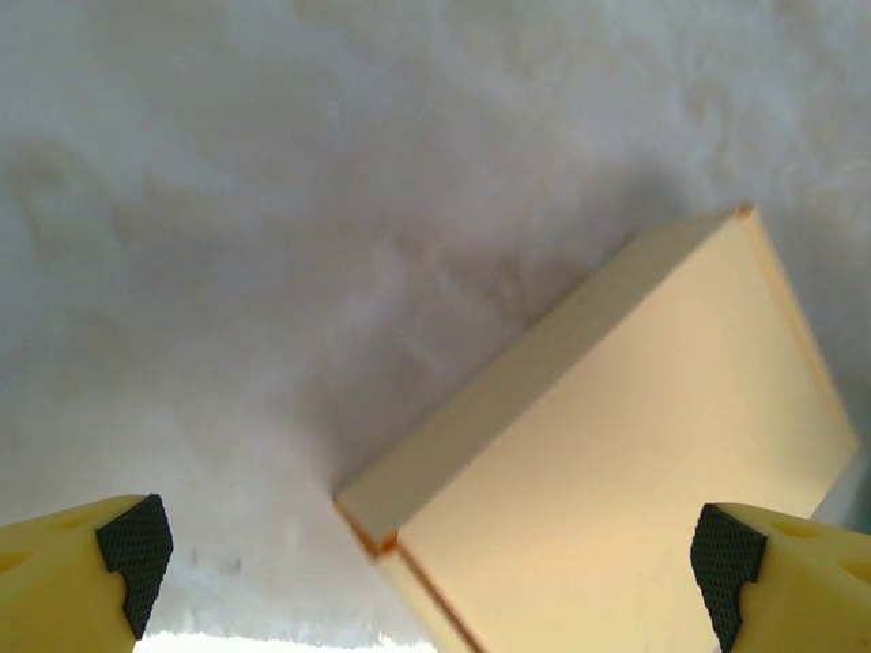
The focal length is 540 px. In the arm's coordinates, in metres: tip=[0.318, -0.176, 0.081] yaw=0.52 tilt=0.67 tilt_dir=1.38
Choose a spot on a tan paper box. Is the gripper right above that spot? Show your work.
Tan paper box: pixel (531, 517)
Going straight down, the gripper lands at: (324, 457)
Offset right in the picture ≈ 0.040 m
Offset up in the picture ≈ -0.010 m
Picture right, in the arm's axes = (cos(yaw), sin(yaw)) = (cos(0.52), sin(0.52)) = (0.868, 0.497)
Picture up, in the arm's axes = (-sin(yaw), cos(yaw)) = (-0.497, 0.868)
Move = offset right × picture right + offset up × picture up = 0.040 × (0.868, 0.497) + (-0.010) × (-0.497, 0.868) = (0.040, 0.011) m
Target = tip + move = (0.318, -0.176) + (0.040, 0.011) = (0.358, -0.165) m
Distance to move = √(0.040² + 0.011²) = 0.041 m
Lined up (within 0.02 m)? 0.041 ≥ 0.02, so no
